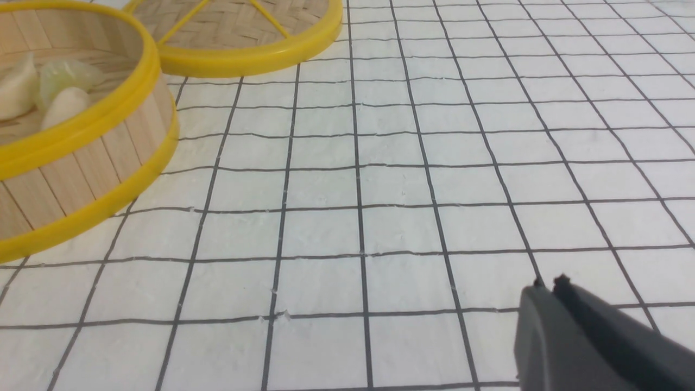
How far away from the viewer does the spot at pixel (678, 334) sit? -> 241 millimeters
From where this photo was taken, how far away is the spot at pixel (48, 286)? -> 268 millimeters
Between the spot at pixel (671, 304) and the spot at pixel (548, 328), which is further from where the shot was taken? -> the spot at pixel (671, 304)
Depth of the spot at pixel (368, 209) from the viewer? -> 309 millimeters
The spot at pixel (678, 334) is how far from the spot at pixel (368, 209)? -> 176 millimeters
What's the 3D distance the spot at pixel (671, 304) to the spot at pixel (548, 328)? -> 208 millimeters
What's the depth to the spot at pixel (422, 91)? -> 410 millimeters
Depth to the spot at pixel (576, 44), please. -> 467 millimeters
